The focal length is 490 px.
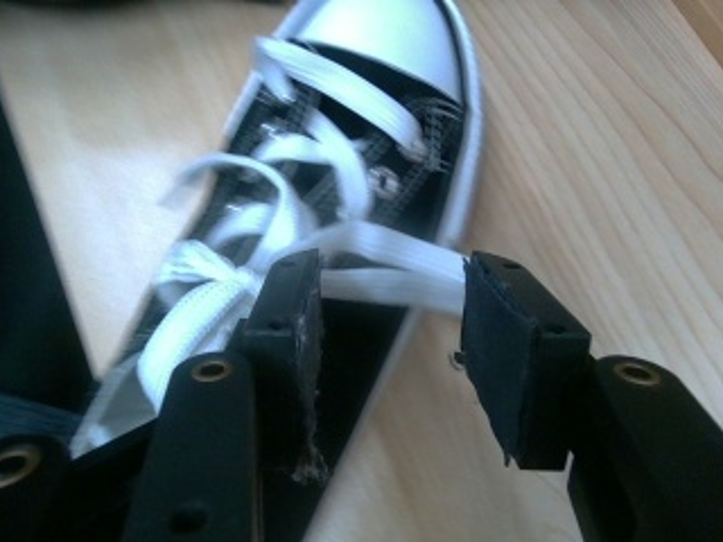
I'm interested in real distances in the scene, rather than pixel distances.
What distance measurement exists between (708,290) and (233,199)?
179 millimetres

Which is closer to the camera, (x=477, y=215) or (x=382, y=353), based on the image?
(x=382, y=353)

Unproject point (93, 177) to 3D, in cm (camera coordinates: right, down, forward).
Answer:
(-11.4, -4.0, 20.4)

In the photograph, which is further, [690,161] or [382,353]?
[690,161]

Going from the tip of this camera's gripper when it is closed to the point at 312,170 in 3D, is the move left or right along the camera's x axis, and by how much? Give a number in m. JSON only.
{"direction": "left", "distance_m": 0.019}

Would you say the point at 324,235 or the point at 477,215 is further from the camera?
the point at 477,215

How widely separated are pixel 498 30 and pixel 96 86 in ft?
0.597

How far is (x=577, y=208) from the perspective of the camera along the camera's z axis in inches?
7.81

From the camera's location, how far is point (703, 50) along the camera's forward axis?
0.215 meters

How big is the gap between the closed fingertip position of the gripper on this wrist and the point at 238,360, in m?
0.047

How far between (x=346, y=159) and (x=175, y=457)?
0.105 meters

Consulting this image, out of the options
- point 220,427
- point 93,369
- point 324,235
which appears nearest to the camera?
point 220,427

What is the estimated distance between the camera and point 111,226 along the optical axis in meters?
0.199

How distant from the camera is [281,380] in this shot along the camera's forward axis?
74 millimetres

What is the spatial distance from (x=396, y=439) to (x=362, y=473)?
0.017m

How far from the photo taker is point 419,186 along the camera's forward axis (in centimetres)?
15.9

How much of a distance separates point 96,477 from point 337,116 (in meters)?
0.119

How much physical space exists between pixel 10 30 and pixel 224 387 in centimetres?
25.2

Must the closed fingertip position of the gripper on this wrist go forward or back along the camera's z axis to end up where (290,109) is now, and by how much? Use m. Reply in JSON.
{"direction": "forward", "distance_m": 0.038}

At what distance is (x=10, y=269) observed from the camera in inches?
8.89

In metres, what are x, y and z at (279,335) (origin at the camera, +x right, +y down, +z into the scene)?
(-0.012, 0.010, 0.073)

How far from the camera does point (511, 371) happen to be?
0.080 meters

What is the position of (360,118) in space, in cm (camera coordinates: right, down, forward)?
(0.0, -4.6, 14.9)

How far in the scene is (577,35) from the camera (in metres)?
0.219

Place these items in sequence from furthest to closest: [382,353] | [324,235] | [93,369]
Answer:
[93,369] → [382,353] → [324,235]

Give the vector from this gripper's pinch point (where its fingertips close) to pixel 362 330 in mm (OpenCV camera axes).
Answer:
(-5, 12, 35)

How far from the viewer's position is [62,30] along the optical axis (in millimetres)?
224
